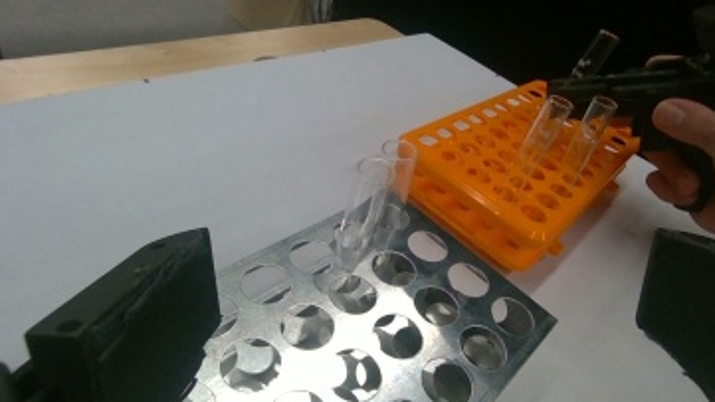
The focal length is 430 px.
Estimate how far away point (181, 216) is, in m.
0.266
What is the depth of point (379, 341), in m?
0.153
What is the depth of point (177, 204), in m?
0.272
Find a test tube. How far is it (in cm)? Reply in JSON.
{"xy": [603, 107], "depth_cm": 27.2}
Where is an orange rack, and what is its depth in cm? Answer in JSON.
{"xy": [510, 220], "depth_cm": 26.7}
